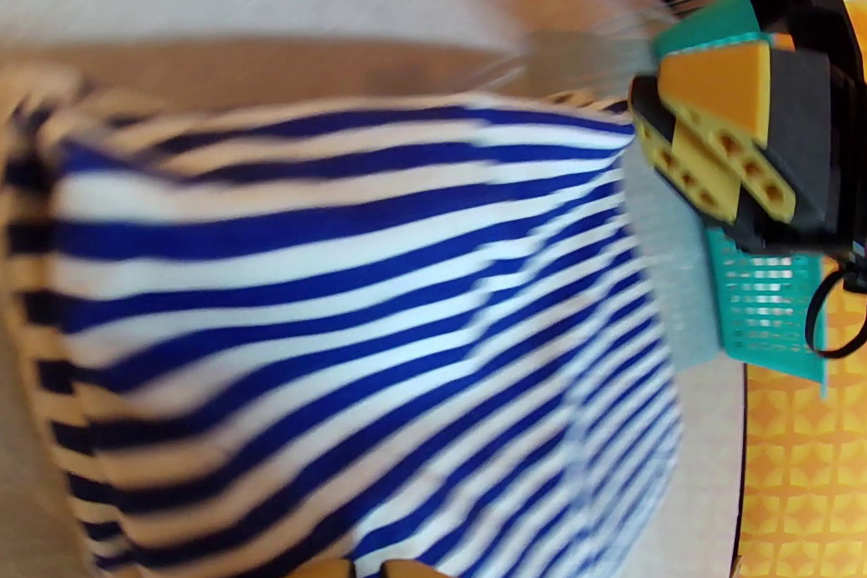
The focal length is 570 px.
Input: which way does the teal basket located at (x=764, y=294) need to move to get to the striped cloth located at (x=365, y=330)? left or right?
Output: Left
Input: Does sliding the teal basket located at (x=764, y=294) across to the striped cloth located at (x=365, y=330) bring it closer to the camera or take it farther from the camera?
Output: Closer
